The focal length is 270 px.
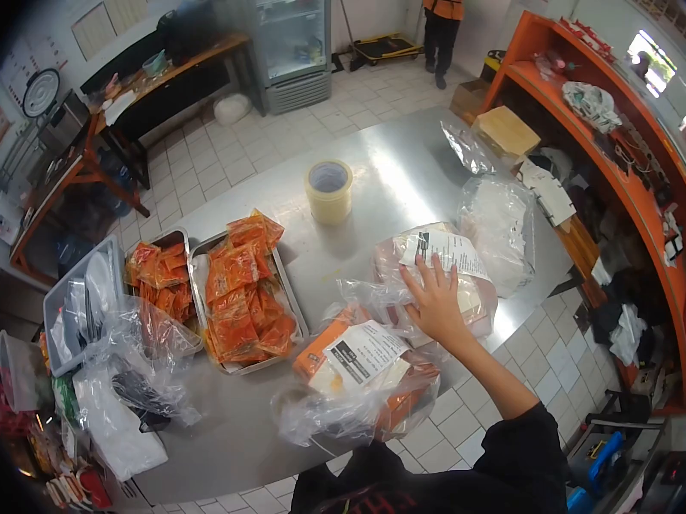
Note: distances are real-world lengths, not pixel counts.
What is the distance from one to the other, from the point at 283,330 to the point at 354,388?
210mm

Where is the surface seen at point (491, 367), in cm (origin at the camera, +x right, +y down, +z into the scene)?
(22.1, 16.9, 32.6)

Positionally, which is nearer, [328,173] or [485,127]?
[328,173]

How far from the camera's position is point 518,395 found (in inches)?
11.53

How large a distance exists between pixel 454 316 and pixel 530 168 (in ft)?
4.25

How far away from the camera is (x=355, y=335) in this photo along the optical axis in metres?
0.37

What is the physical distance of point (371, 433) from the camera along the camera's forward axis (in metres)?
0.29

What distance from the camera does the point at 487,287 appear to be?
1.525 feet

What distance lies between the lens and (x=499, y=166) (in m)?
0.69

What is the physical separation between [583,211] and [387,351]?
1.90m

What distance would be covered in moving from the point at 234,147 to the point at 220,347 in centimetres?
175.6

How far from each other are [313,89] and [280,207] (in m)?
1.58

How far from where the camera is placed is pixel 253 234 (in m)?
0.54

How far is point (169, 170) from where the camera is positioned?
1713 millimetres

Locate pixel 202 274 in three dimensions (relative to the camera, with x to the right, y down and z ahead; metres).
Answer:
(-0.327, 0.041, 0.550)

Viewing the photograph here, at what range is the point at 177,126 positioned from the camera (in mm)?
1807

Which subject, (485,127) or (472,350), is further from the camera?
(485,127)

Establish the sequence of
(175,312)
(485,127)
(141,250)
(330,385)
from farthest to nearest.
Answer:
(485,127) > (141,250) > (175,312) > (330,385)

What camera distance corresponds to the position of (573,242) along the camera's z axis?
3.354 ft

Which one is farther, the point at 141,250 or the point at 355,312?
the point at 141,250

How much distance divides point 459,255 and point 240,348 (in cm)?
45.9

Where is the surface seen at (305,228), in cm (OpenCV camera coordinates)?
(-8.8, -6.7, 61.7)

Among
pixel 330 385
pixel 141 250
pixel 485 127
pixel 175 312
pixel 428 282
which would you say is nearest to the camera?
pixel 330 385
